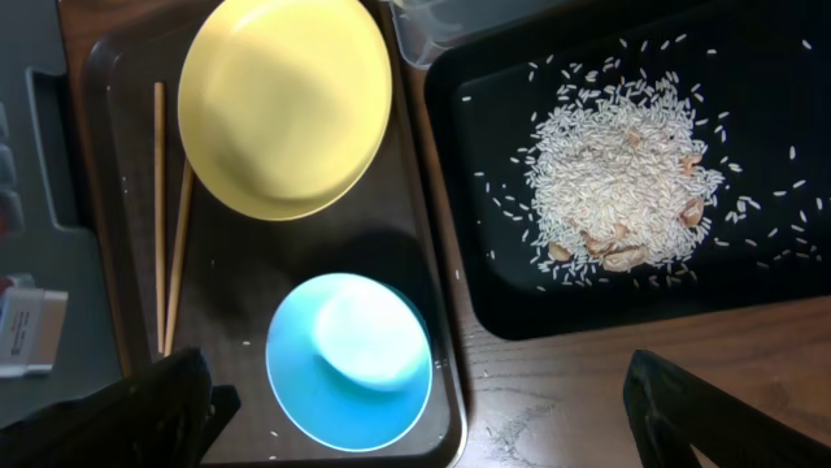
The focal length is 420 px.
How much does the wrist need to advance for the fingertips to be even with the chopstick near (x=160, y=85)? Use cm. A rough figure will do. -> About 31 cm.
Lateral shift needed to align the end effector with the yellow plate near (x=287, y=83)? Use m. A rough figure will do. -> 0.10 m to the left.
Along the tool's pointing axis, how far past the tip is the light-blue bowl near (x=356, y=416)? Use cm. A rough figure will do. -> About 15 cm.
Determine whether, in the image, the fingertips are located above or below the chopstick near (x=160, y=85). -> Below.
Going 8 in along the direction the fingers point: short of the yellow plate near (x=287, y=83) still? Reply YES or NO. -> YES.
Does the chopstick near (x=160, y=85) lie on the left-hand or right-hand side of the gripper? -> Left.
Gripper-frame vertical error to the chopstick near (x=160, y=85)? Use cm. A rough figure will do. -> 4 cm up.
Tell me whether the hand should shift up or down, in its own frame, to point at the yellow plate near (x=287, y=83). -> Up.
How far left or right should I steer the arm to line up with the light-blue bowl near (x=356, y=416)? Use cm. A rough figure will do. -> 4 cm to the left.
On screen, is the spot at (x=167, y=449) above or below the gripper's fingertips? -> Below.
